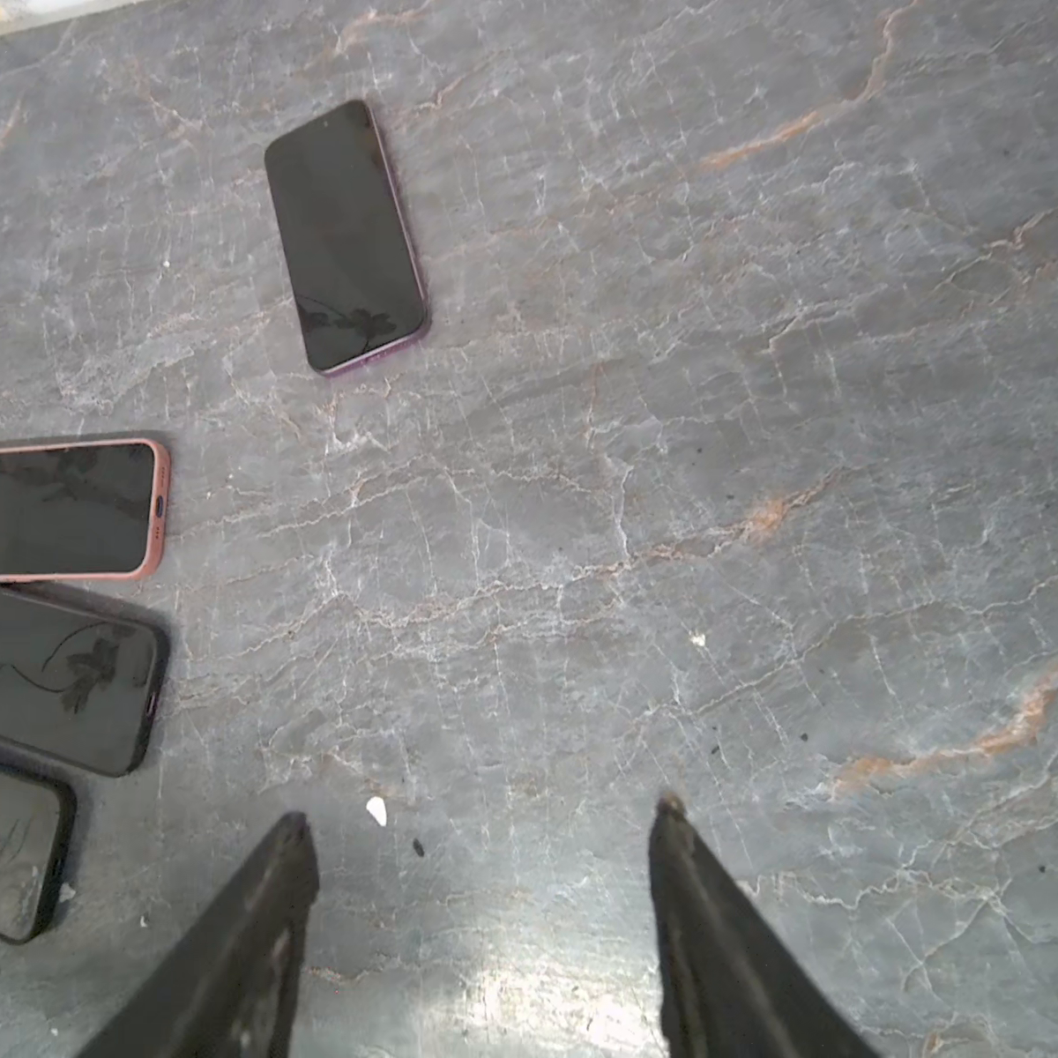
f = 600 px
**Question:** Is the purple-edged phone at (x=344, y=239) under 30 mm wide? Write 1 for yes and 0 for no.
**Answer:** 0

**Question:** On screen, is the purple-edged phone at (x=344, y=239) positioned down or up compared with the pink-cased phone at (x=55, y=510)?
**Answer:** up

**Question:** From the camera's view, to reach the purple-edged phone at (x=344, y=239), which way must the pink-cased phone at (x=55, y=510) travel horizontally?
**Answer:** right

